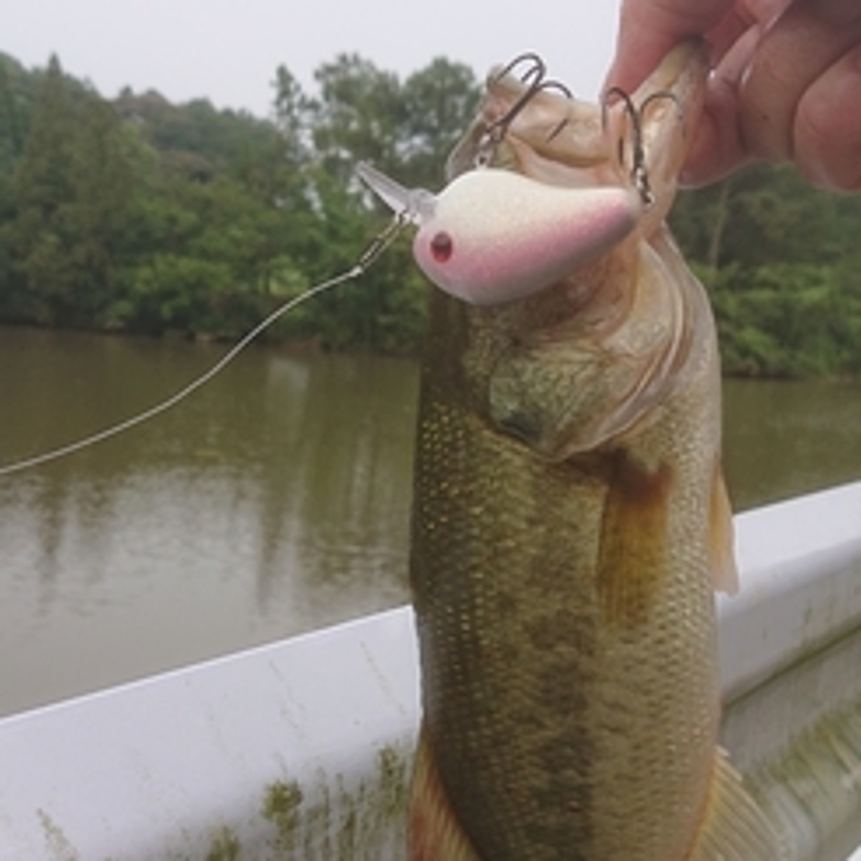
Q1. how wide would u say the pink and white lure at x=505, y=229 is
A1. 1.2 in

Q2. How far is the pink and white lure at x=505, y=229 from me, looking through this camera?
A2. 20.0 in

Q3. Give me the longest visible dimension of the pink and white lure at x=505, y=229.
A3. 2.4 in

